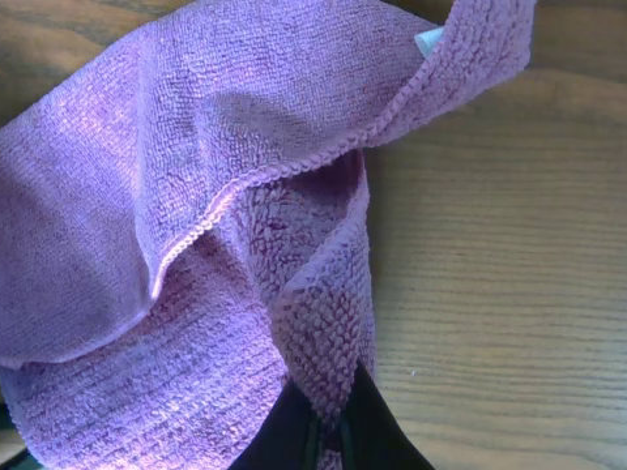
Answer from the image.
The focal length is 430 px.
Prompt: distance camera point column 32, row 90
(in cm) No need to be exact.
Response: 18 cm

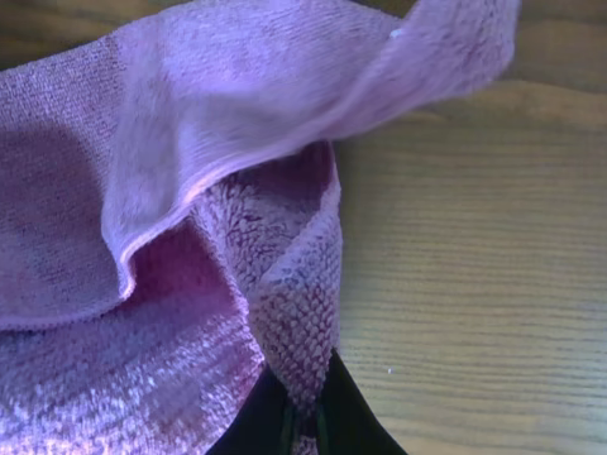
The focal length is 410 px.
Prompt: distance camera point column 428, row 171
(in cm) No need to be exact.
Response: 19 cm

